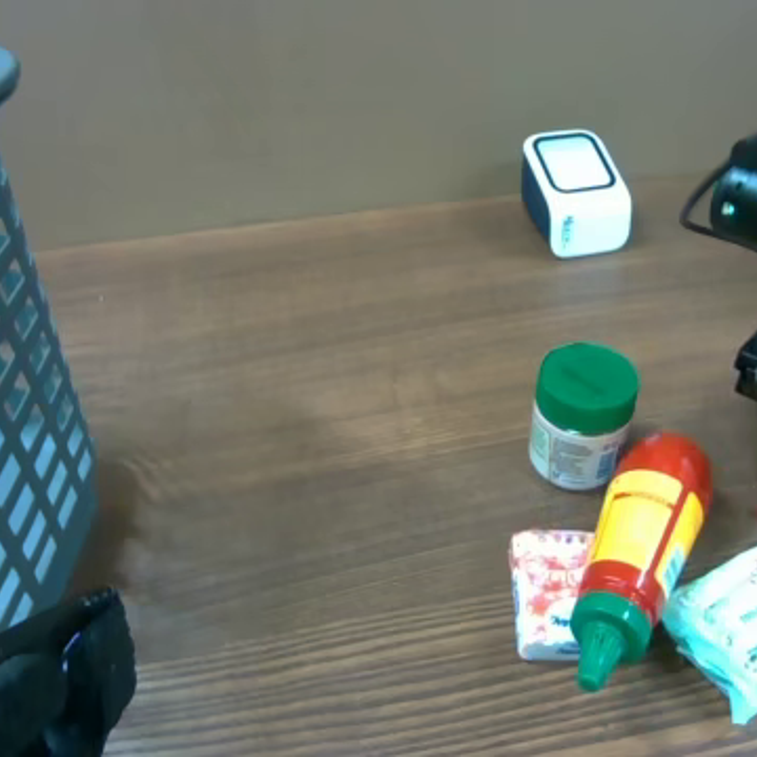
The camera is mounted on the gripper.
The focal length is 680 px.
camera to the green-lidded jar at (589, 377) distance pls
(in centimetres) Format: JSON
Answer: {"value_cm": 44.6}
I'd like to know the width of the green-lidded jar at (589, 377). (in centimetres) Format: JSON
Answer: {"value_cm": 6.1}
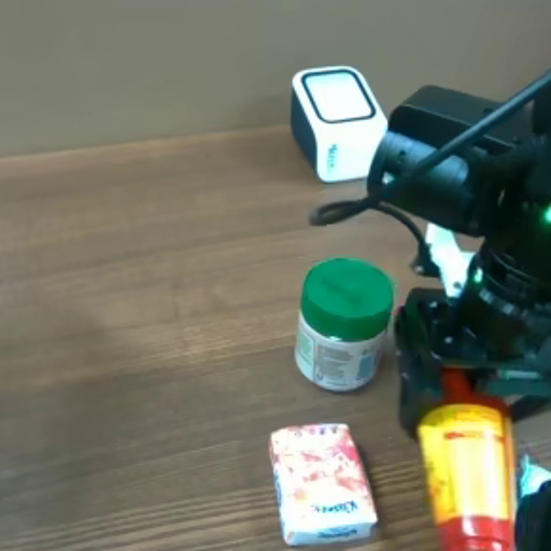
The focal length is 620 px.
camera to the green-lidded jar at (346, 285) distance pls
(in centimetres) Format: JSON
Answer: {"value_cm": 44.8}
